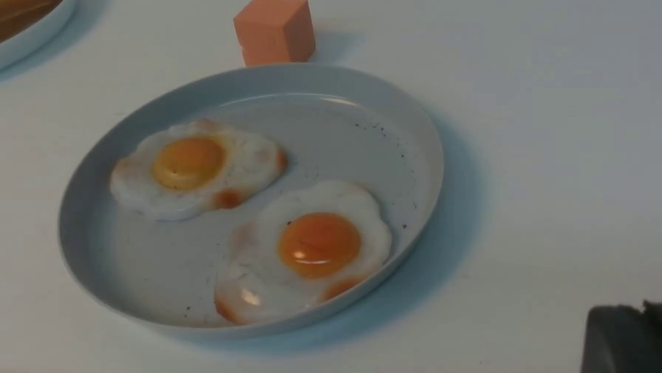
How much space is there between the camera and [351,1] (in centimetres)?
48.3

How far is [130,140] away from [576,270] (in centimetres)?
24.0

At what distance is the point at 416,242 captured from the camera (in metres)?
0.284

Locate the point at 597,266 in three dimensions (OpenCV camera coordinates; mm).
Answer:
(114, 34, 280)

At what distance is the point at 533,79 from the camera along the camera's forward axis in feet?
1.260

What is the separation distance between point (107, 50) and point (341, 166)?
0.732 ft

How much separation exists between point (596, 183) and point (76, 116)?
30.5 cm

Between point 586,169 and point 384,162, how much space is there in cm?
10.0

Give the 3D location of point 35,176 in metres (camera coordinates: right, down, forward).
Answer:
(-0.164, -0.005, 0.385)

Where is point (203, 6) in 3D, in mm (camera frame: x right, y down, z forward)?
(-94, -134, 508)

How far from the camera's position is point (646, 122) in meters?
0.342

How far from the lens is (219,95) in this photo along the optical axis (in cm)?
39.5

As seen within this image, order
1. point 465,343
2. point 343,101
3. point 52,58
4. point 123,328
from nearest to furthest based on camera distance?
1. point 465,343
2. point 123,328
3. point 343,101
4. point 52,58

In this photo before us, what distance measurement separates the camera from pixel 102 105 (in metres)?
0.428

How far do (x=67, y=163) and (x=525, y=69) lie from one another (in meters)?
0.270

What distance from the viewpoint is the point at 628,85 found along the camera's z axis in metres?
0.367

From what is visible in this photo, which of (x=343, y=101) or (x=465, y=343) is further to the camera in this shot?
(x=343, y=101)

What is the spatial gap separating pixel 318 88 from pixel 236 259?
0.129m

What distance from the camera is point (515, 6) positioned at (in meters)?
0.447

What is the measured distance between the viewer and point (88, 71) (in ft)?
1.510

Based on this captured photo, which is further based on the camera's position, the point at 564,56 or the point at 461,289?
the point at 564,56

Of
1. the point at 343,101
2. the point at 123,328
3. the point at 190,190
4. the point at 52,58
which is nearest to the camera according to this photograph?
the point at 123,328

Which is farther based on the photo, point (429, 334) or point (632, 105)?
point (632, 105)
